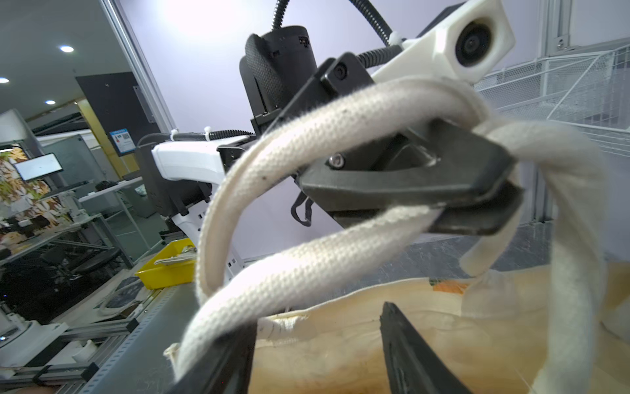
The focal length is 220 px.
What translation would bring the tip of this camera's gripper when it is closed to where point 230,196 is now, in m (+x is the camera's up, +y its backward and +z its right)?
(0.048, 0.016, -0.030)

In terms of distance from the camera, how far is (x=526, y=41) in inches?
20.59

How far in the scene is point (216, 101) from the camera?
0.669m

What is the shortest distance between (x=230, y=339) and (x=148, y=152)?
385mm

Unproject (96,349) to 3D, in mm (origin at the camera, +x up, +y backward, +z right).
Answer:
(-440, -646, -649)

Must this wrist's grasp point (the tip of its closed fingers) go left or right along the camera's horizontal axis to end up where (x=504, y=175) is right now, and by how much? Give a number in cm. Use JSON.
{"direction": "right", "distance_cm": 4.9}

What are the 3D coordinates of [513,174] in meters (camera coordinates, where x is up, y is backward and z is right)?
(0.004, -0.062, 0.055)

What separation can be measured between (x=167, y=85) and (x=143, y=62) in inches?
3.22

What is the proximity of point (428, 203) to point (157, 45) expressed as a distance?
2.791 ft

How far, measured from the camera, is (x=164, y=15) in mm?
605

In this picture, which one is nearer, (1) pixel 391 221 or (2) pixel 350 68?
(1) pixel 391 221

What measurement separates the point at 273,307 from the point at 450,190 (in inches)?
2.36

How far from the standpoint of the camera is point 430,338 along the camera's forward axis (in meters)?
0.205

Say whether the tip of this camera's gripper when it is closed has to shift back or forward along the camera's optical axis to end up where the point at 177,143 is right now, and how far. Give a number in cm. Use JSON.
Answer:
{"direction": "forward", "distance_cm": 23.3}

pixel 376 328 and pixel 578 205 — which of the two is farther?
pixel 376 328

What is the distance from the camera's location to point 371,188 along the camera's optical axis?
0.275ft

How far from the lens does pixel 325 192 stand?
10.4cm

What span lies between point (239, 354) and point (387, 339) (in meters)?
0.055

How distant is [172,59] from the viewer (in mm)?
644

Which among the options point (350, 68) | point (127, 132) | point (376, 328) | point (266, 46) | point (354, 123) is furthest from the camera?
point (127, 132)

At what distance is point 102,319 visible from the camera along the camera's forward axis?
88.5 cm

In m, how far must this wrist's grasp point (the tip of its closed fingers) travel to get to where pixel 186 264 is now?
0.849

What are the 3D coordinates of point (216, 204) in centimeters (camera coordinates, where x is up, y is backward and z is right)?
(-0.5, -7.9, -3.7)

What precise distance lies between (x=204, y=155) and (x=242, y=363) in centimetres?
25.2

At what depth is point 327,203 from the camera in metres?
0.110

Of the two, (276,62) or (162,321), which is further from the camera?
(162,321)

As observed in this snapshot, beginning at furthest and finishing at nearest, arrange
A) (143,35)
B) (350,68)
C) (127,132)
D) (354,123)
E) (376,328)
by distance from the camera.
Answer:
(127,132) → (143,35) → (376,328) → (350,68) → (354,123)
